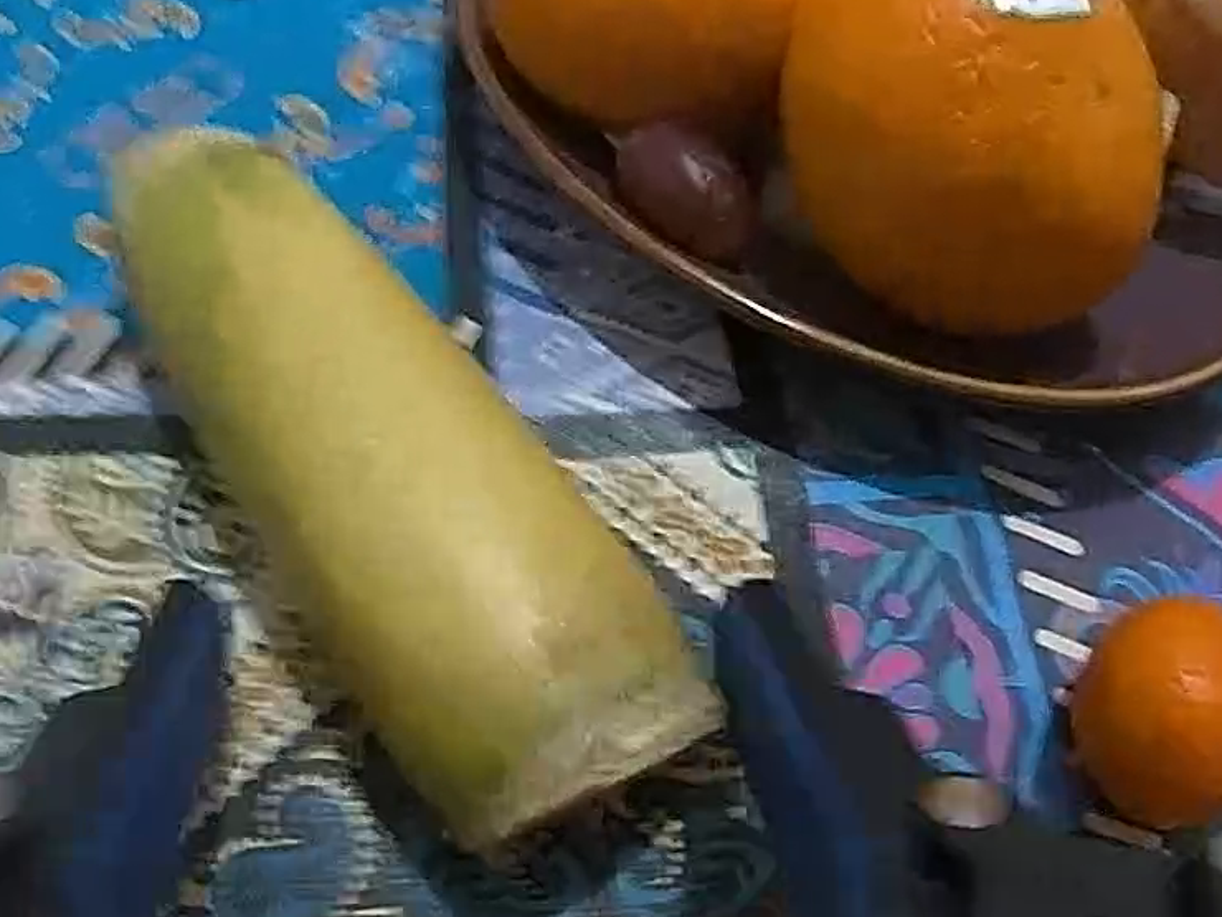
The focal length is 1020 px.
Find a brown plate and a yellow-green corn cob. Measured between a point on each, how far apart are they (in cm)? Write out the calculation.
Brown plate: pixel (1199, 334), depth ~ 15.1 cm
Yellow-green corn cob: pixel (405, 501), depth ~ 11.2 cm
Gap in the image plane ~ 14.2 cm
Depth gap = 15.1 - 11.2 = 3.9 cm
Total distance = sqrt(gap in the image plane**2 + depth gap**2) = sqrt(14.2**2 + 3.9**2) = 14.7 cm
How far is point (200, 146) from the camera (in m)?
0.151
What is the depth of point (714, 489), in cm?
15.0
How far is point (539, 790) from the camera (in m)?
0.097
